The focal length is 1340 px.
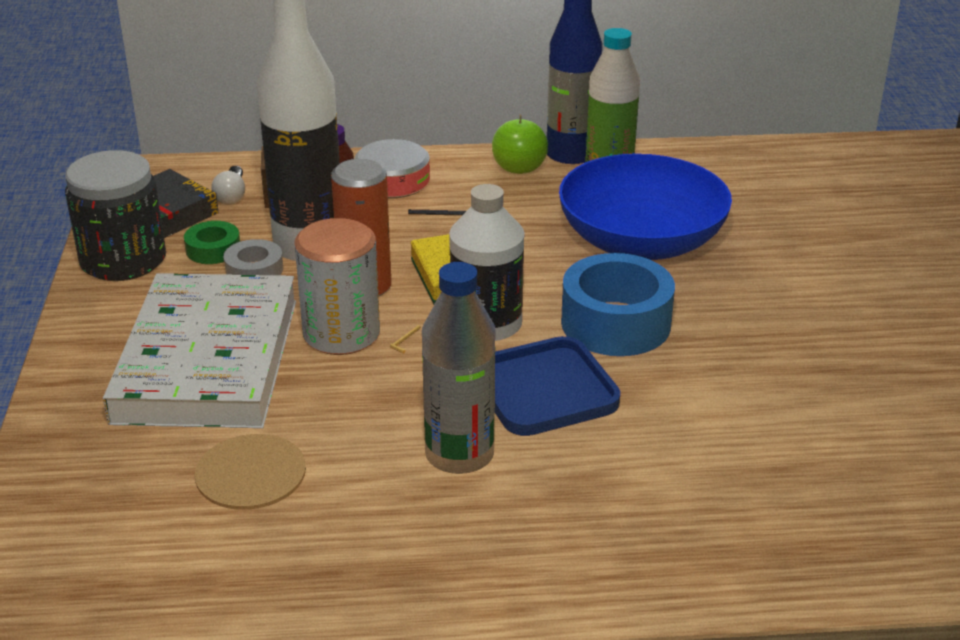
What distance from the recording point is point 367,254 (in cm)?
121.6

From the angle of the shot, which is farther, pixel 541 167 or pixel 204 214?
pixel 541 167

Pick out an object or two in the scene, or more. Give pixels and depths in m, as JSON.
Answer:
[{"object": "tray", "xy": [551, 386], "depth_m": 1.219}]

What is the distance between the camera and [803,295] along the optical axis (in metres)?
1.348

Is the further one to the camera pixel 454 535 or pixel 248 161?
pixel 248 161

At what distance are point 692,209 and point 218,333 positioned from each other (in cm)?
53.6

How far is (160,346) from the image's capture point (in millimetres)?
1223

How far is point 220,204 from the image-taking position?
1.498 m

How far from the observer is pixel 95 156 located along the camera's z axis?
1.359 metres

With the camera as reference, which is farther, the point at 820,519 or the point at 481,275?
the point at 481,275

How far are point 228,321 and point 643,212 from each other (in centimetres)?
48.3

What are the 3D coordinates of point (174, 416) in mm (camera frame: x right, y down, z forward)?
(-266, 84, 1172)

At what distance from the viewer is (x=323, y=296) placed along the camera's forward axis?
1223 millimetres

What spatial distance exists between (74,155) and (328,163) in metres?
1.938

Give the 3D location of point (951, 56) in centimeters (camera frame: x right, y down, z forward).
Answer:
(125.5, -70.2, 357.8)

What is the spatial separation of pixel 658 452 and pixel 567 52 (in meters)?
0.545

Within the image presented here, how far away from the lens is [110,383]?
3.862 feet

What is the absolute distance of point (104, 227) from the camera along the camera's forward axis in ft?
4.347
